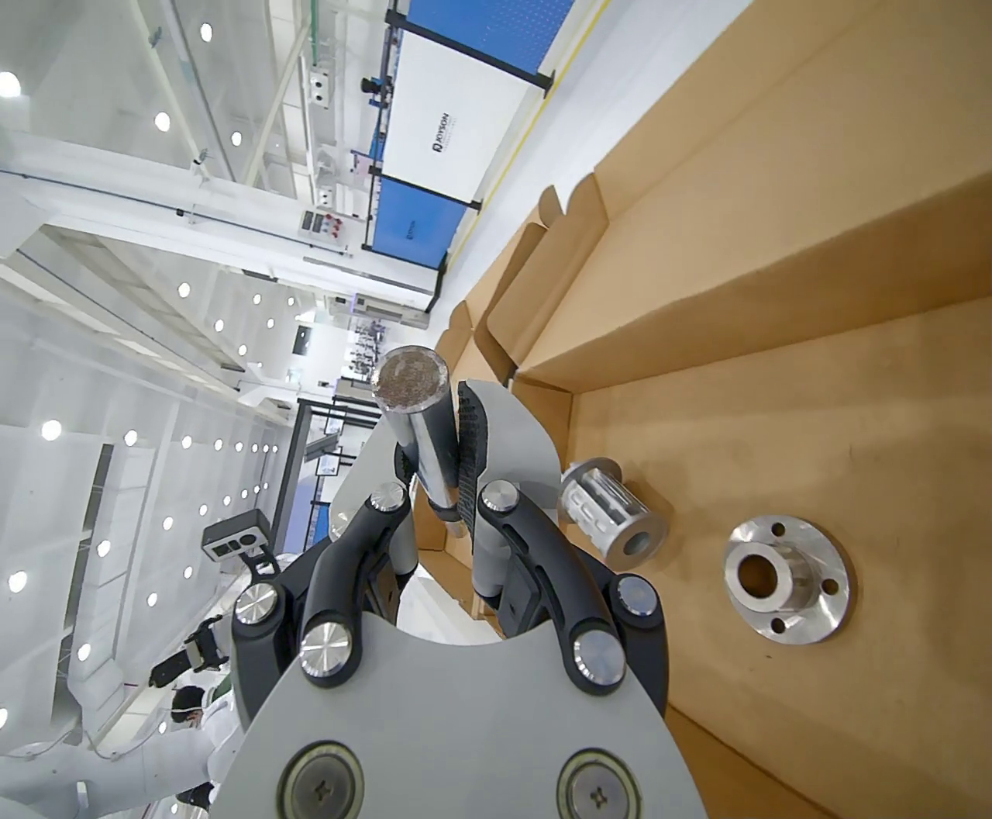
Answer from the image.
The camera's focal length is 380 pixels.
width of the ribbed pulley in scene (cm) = 4.0
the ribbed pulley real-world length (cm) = 7.5
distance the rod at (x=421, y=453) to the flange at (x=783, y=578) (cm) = 16.0
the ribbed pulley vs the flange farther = ribbed pulley
